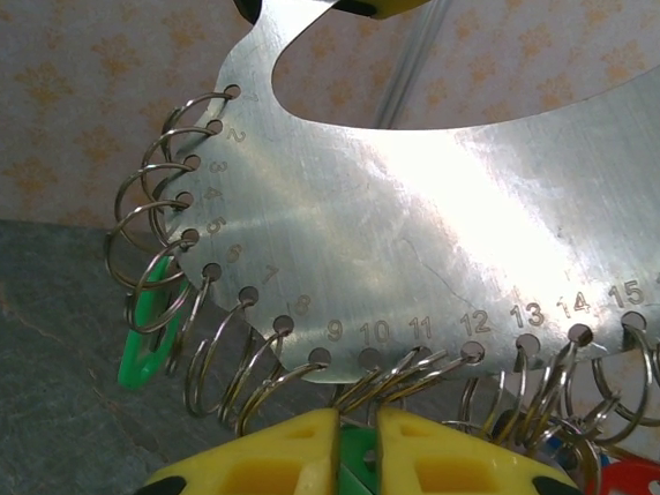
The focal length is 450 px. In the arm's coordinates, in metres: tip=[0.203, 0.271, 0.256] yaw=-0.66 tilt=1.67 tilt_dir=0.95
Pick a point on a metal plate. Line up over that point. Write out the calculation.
Metal plate: pixel (396, 240)
Where the gripper would land: (360, 429)
Offset right in the picture ≈ -0.008 m, ignoring height (the point only appears right of the landing spot because of the viewpoint)
Offset up in the picture ≈ 0.012 m
Picture right, in the arm's axes = (cos(yaw), sin(yaw)) = (cos(-0.66), sin(-0.66)) = (0.790, -0.613)
Picture up, in the arm's axes = (-sin(yaw), cos(yaw)) = (0.613, 0.790)
Move = offset right × picture right + offset up × picture up = -0.008 × (0.790, -0.613) + 0.012 × (0.613, 0.790) = (0.001, 0.014) m
Goal = tip + move = (0.203, 0.271) + (0.001, 0.014) = (0.204, 0.285) m
Length of the move = √(0.001² + 0.014²) = 0.014 m
Already lined up (within 0.02 m)? 0.014 < 0.02, so yes
